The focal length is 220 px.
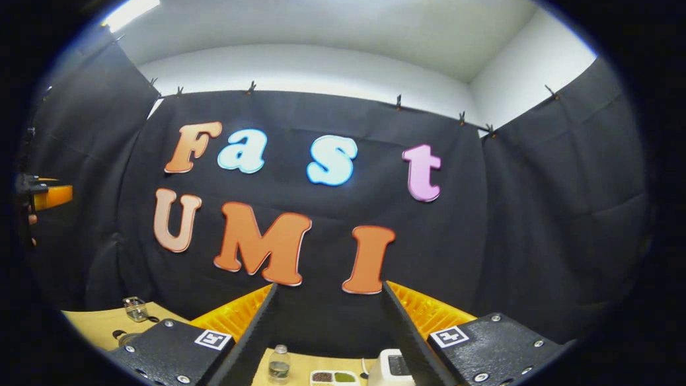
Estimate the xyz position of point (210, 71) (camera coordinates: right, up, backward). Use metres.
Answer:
(-0.953, 1.023, -1.073)

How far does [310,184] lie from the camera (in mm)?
549

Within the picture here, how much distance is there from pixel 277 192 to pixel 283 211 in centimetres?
6.3

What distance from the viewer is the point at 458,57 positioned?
1112mm

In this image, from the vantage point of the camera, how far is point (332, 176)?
0.554 m

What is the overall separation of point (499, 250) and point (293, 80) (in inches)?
55.98

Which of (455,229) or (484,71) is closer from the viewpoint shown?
(455,229)

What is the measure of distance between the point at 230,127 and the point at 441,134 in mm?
681

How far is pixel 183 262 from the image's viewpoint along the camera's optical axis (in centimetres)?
47.4

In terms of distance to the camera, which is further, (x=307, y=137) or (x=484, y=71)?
(x=484, y=71)

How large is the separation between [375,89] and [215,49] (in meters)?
1.415

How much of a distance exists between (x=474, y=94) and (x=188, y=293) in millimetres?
2186

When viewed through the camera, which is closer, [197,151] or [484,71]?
[197,151]

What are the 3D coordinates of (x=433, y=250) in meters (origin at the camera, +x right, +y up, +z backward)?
(0.262, -0.184, -0.543)

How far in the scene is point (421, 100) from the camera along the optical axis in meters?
1.213

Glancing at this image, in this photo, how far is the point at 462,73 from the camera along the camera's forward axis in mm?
1275

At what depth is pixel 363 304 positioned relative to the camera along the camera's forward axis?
49.7cm

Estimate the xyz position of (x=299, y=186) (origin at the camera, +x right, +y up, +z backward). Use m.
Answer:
(-0.116, 0.021, -0.547)

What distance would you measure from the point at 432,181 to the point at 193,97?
3.095 feet

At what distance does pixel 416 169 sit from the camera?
0.571m

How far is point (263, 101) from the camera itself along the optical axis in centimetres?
61.8
